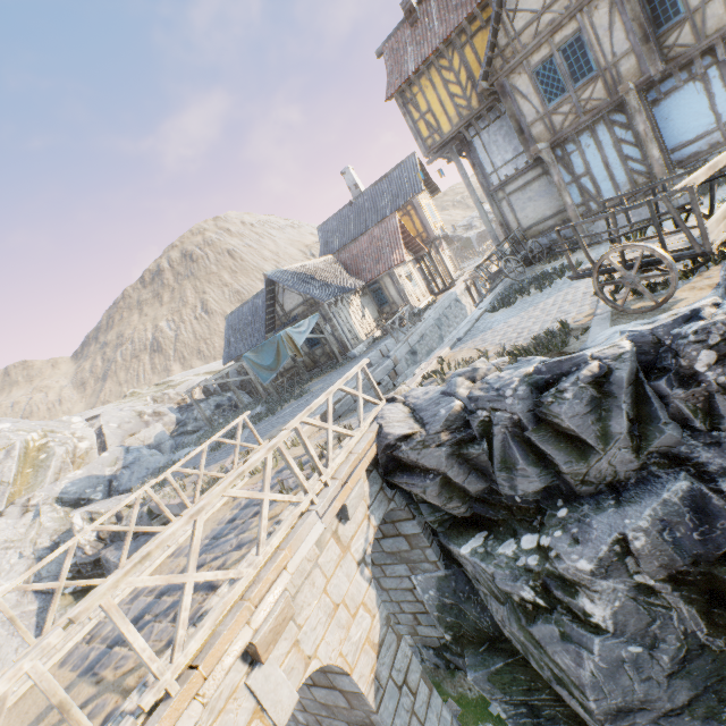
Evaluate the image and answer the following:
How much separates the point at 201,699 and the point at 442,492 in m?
4.39

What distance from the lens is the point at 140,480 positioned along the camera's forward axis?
57.5 ft

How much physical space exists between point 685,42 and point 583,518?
48.6 ft

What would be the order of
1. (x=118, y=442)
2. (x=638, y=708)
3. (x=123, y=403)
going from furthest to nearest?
(x=123, y=403) > (x=118, y=442) > (x=638, y=708)

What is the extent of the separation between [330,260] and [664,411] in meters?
23.0

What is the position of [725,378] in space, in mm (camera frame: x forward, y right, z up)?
(4297, 4290, -181)

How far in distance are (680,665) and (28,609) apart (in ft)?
64.8

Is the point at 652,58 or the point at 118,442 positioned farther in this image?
the point at 118,442

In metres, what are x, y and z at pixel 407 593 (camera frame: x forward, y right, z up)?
(8.59, 1.06, -5.46)

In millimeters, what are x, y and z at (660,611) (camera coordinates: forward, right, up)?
(4980, 4086, -3416)

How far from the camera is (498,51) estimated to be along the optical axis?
12.9 metres

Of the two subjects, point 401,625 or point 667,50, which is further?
point 667,50

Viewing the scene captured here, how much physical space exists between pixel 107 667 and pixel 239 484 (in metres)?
4.16

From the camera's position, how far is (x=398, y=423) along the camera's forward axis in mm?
6996

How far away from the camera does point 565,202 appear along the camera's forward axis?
13.4 m

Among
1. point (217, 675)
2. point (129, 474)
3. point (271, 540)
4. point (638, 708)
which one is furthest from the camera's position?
point (129, 474)

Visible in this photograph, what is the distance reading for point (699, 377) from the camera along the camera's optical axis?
14.7ft

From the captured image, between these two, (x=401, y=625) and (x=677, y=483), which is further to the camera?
(x=401, y=625)

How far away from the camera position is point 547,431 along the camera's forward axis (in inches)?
221

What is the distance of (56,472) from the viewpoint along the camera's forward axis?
18719mm

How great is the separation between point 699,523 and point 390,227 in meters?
21.7

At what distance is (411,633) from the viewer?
911cm

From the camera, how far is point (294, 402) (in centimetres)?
1688
